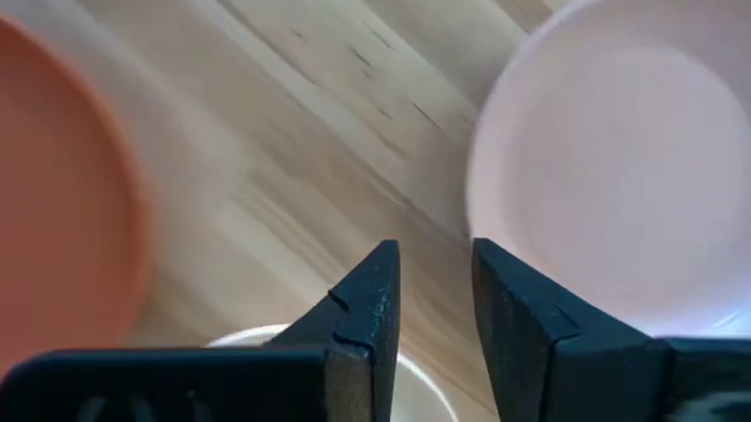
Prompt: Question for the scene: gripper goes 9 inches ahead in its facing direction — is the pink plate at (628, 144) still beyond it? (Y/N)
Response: N

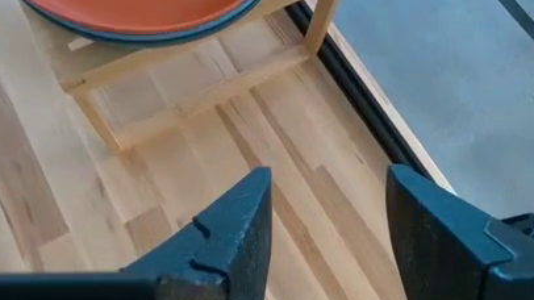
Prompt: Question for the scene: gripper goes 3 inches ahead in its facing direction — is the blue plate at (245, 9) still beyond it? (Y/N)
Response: Y

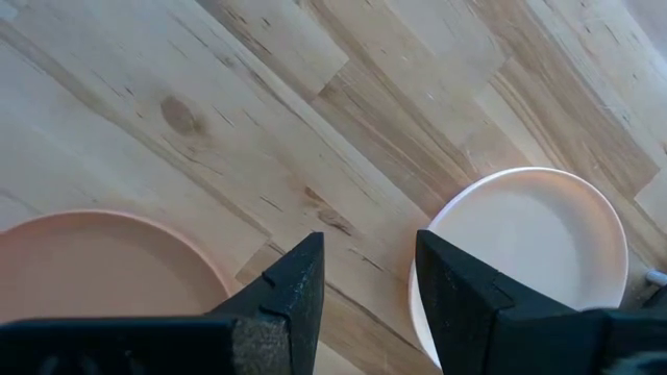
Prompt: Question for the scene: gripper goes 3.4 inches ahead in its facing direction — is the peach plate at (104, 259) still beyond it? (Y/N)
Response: Y

